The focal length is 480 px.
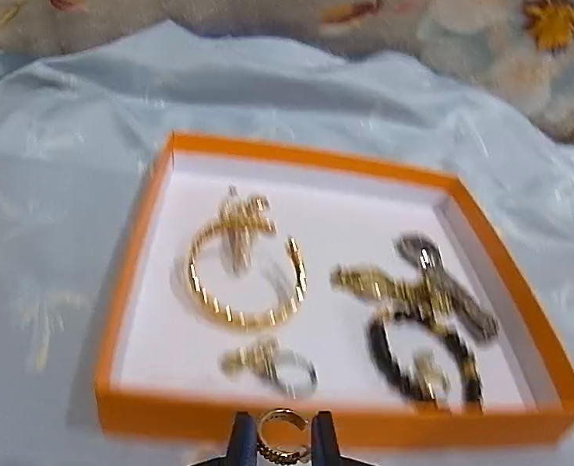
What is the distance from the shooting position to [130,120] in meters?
0.34

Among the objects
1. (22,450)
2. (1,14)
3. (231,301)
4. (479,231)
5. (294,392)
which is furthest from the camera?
(1,14)

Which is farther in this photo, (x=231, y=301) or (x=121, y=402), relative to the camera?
(x=231, y=301)

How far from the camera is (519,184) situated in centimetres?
37.0

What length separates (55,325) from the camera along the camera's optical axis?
196mm

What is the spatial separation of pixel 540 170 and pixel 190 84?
1.007 feet

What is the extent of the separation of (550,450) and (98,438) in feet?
0.67

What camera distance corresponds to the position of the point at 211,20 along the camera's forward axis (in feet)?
1.35

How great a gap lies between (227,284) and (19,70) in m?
0.33

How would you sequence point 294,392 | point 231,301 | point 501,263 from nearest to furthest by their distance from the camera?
point 294,392
point 231,301
point 501,263

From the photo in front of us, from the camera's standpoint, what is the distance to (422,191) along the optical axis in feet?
1.12

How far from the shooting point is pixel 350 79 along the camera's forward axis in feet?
1.25

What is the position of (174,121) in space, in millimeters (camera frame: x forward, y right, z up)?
(361, -87, 89)

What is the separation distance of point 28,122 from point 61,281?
0.17 m

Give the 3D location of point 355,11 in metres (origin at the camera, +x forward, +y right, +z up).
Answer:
(0.405, 0.062, 0.206)

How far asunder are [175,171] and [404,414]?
22.6 centimetres

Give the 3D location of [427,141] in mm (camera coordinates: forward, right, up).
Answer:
(375, 114, 77)

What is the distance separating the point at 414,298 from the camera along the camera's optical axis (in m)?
0.25

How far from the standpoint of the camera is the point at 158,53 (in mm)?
376

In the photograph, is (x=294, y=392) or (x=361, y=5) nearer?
(x=294, y=392)

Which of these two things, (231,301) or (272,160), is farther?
(272,160)

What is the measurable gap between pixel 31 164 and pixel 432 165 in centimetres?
29.4

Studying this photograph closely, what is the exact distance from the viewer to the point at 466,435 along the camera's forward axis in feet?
0.57
